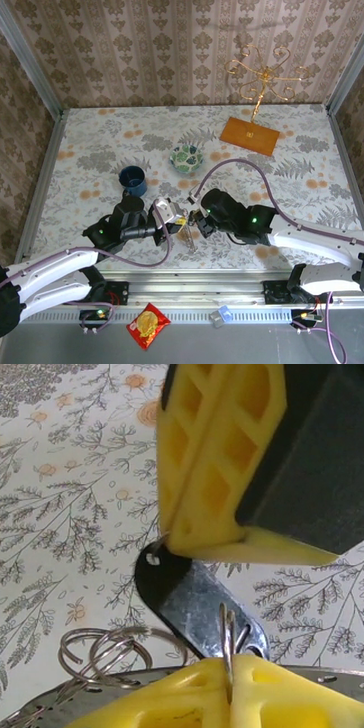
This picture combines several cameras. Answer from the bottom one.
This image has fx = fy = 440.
**Question:** From the jaws, how far left or right is the black-headed key near column 180, row 591?
**Answer:** 0.5 inches left.

**Question:** Robot, how far up or down in your own frame do you need to shift to line up with the black-headed key near column 180, row 591?
**Answer:** 0.2 inches up.

**Question:** How far away along the pointing direction is the black-headed key near column 180, row 591 from the gripper fingertips?
**Answer:** ~1.0 inches.

